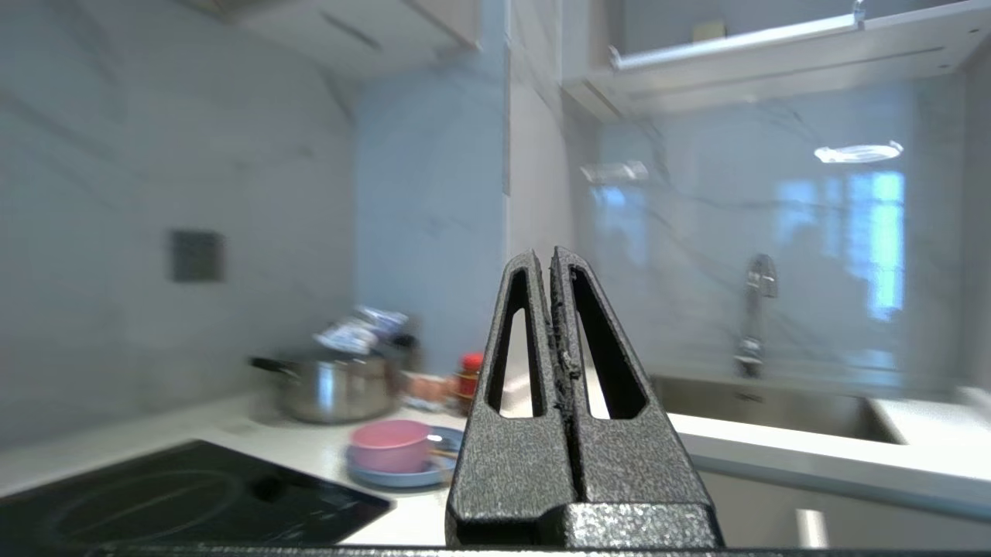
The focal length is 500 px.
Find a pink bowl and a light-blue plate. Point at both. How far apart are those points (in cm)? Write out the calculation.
Pink bowl: pixel (387, 453), depth ≈ 67.7 cm
Light-blue plate: pixel (438, 469), depth ≈ 70.4 cm
Gap across the image ≈ 7.3 cm
Depth gap = 70.4 − 67.7 = 2.7 cm
Distance = √(gap across the image² + depth gap²) = √(7.3² + 2.7²) = 7.8 cm
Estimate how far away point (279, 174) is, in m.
1.009
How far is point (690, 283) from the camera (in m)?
1.442
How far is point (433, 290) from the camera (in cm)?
112.8
